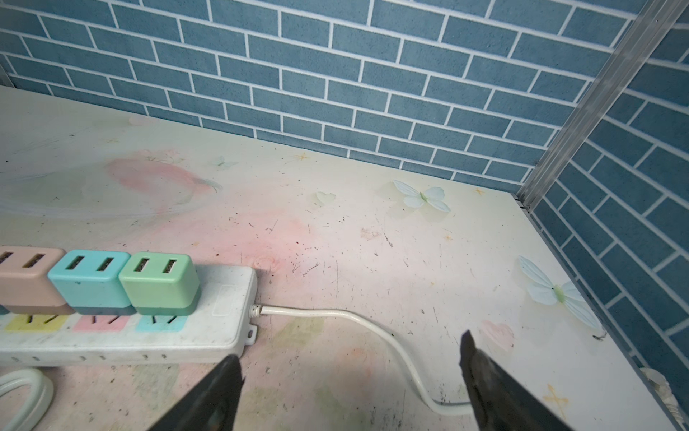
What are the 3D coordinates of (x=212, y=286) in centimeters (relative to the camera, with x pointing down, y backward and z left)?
(5.4, -22.8, 13.0)

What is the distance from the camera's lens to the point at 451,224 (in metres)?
0.42

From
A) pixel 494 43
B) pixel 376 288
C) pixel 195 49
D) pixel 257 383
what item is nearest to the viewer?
pixel 257 383

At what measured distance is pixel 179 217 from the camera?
0.33m

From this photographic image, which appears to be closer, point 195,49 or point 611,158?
point 611,158

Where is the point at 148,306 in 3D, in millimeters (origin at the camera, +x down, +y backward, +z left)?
(60, -190, 159)

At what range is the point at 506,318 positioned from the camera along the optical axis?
296mm

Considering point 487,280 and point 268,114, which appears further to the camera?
point 268,114

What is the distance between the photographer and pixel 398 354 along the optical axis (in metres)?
0.24

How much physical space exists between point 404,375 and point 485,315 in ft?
0.44

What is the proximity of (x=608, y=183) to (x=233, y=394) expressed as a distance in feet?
1.96

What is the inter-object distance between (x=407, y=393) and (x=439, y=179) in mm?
419

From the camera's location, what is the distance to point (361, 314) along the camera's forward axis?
0.27 m

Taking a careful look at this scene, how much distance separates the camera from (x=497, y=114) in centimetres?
48.6

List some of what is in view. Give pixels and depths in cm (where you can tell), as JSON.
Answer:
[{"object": "cord", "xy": [335, 313]}, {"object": "colour patches", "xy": [95, 322], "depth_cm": 19.0}]

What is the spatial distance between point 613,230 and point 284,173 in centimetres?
55.8

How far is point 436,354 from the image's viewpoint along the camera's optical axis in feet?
0.82

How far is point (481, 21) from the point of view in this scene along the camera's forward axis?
1.325ft
